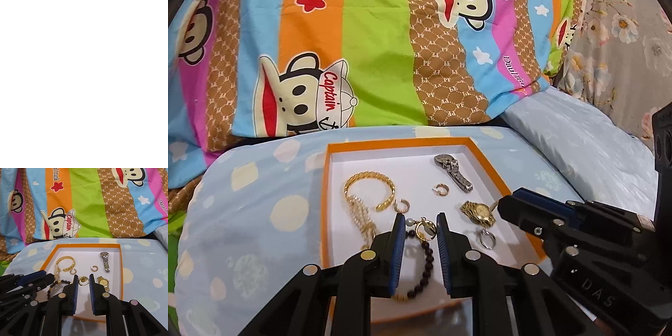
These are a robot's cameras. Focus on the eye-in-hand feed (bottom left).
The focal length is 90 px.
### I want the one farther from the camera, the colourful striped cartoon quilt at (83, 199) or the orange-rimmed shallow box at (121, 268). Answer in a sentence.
Of the two, the colourful striped cartoon quilt at (83, 199) and the orange-rimmed shallow box at (121, 268), the farther is the colourful striped cartoon quilt.

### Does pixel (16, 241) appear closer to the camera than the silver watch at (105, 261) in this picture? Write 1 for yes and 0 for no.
0

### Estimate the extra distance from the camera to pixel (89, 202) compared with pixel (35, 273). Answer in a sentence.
With pixel (35, 273) set to zero depth, pixel (89, 202) sits at 8.9 in.

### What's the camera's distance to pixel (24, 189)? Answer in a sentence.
Looking through the camera, pixel (24, 189) is about 16.6 in away.

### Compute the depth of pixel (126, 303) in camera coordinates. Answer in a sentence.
In camera coordinates, pixel (126, 303) has a depth of 2.7 in.

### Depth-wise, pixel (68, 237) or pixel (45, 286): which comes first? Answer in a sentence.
Of the two, pixel (68, 237) and pixel (45, 286), the one nearest the camera is pixel (45, 286).

